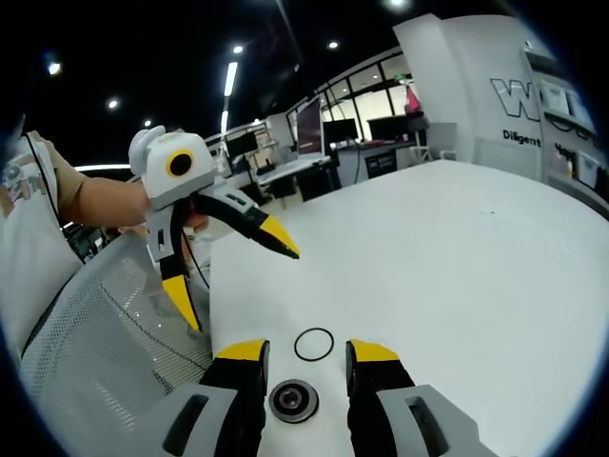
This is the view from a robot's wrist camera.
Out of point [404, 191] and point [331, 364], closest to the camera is point [331, 364].
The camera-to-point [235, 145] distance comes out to 309.0 cm.
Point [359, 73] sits 271.7 cm from the camera.
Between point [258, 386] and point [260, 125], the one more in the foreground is point [258, 386].
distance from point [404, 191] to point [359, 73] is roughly 377.7 cm
